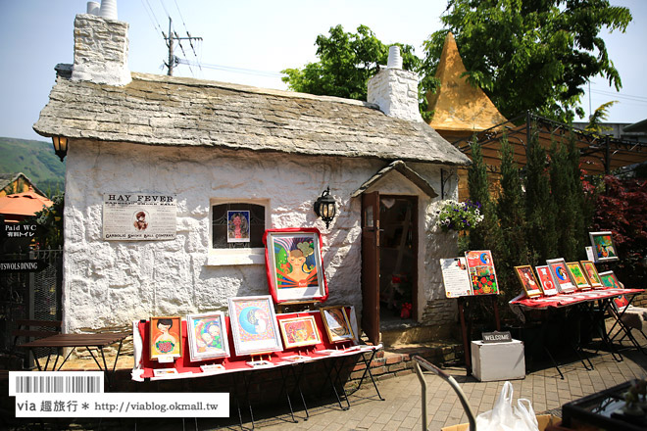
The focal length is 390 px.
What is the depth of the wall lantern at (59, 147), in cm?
501.6
